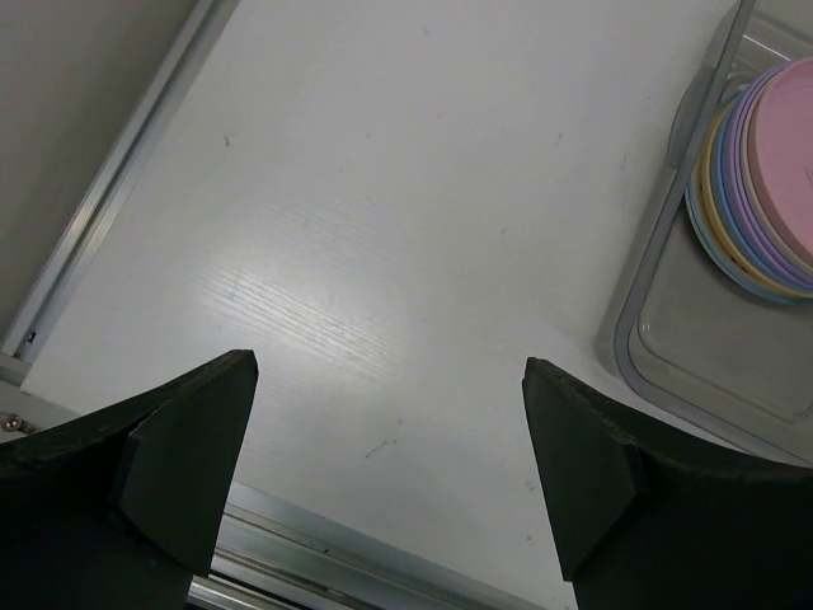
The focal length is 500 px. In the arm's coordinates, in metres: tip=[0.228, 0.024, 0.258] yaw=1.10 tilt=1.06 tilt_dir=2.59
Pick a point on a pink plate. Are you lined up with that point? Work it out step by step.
Pink plate: pixel (780, 139)
Going straight down, the gripper lands at: (353, 383)
Error right in the image ≈ 0.331 m
Error up in the image ≈ 0.196 m
Image right, in the arm's axes = (cos(yaw), sin(yaw)) = (cos(1.10), sin(1.10)) = (0.454, 0.891)
Image up, in the arm's axes = (-sin(yaw), cos(yaw)) = (-0.891, 0.454)
Move = error right * image right + error up * image up = 0.331 * (0.454, 0.891) + 0.196 * (-0.891, 0.454) = (-0.024, 0.384) m
Target = tip + move = (0.228, 0.024) + (-0.024, 0.384) = (0.204, 0.408) m
Distance to move = sqrt((-0.024)^2 + 0.384^2) = 0.385 m
Lined up (within 0.02 m)? 0.385 >= 0.02, so no
